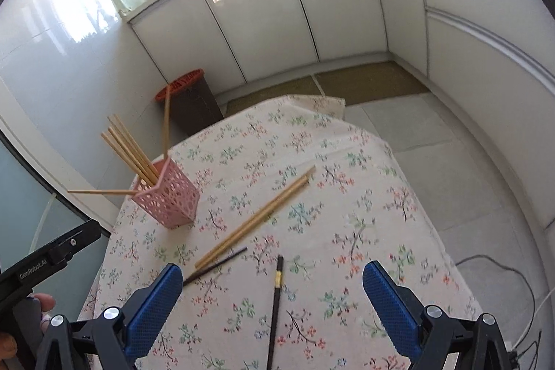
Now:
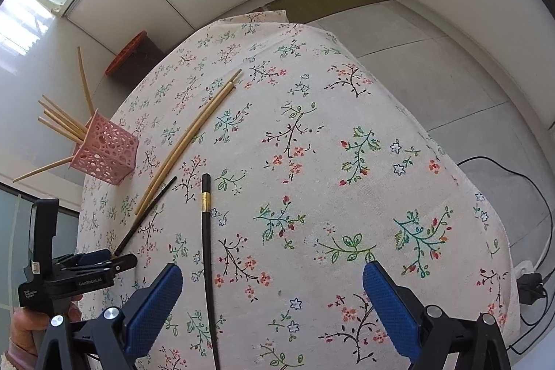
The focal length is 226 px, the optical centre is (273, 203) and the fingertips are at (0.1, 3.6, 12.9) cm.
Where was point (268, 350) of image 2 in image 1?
out of view
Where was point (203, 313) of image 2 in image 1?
[260, 364]
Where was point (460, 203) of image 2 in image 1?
[458, 303]
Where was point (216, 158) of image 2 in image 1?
[289, 244]
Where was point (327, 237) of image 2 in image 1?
[371, 320]
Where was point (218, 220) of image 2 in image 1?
[287, 295]
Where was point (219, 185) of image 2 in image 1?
[291, 268]
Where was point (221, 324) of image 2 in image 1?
out of view
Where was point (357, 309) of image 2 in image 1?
[383, 367]
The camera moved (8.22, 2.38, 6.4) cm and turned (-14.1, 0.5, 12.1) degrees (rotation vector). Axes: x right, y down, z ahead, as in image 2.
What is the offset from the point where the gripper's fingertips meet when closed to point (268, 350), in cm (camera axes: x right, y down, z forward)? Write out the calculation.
In image 1: out of view, so can't triangulate
Depth ≈ 15.3 cm
Right of the camera ≈ -0.4 cm
Down from the camera ≈ 11.8 cm
From the fingertips = (right, down, depth) − fingertips = (-0.4, 11.8, 15.3) − (0.1, 3.6, 12.9) = (-0.5, 8.2, 2.4) cm
Between the fingers? no
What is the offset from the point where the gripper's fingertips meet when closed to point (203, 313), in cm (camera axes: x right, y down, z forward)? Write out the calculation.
In image 1: (260, 364)
Lens distortion: too large to triangulate
Depth ≈ 18.7 cm
Right of the camera ≈ -6.6 cm
Down from the camera ≈ 10.4 cm
From the fingertips = (right, down, depth) − fingertips = (-6.6, 10.4, 18.7) − (0.1, 3.6, 12.9) = (-6.7, 6.8, 5.8) cm
Between the fingers? no
